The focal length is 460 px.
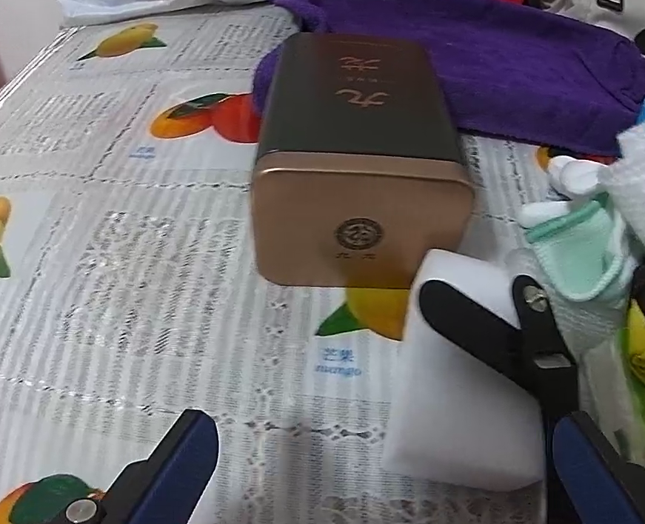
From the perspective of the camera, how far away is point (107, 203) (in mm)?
220

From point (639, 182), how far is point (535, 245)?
1.83 inches

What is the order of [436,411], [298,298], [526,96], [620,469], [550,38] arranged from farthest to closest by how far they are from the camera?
[550,38] → [526,96] → [298,298] → [436,411] → [620,469]

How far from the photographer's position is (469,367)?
0.134 metres

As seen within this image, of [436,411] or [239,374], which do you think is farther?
[239,374]

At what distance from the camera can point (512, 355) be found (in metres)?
0.132

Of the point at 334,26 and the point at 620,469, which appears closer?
the point at 620,469

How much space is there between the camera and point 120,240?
0.672ft

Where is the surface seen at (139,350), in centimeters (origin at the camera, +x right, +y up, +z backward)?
(-7.3, -3.4, -16.8)

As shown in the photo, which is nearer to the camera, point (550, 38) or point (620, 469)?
point (620, 469)

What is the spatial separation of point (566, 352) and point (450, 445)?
0.054m

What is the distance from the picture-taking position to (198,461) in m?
0.100

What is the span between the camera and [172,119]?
0.269m

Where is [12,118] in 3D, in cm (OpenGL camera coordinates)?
(-24.3, 11.3, -28.0)

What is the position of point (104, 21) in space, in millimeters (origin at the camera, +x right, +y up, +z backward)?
(-234, 250, -386)

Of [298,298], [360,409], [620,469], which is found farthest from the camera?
[298,298]

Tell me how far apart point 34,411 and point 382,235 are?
0.156m

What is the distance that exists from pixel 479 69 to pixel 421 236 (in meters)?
0.231

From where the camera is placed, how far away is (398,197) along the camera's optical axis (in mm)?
155

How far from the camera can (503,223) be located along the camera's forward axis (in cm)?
22.4

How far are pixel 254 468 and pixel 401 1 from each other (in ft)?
1.320

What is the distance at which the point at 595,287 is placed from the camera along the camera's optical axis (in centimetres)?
14.7

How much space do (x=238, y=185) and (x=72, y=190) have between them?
97 mm
